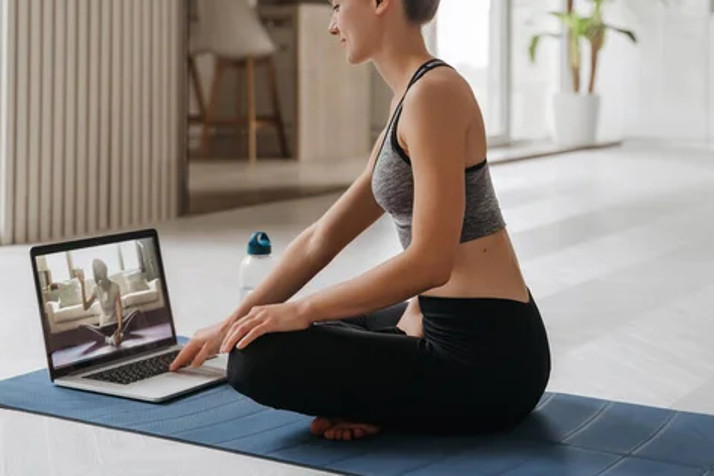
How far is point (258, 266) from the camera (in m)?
2.891
